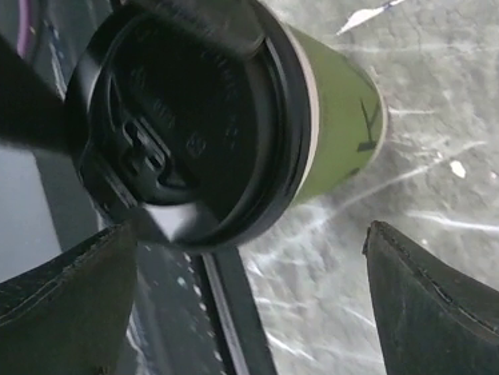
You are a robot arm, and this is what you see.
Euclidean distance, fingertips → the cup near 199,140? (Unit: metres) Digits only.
0.032

